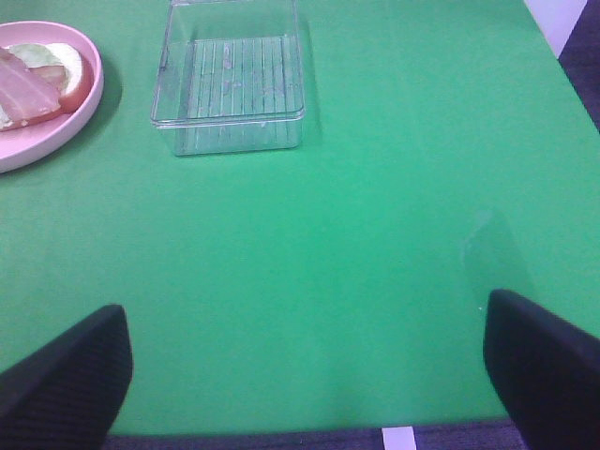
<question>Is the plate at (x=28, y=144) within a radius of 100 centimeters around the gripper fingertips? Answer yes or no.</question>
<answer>yes</answer>
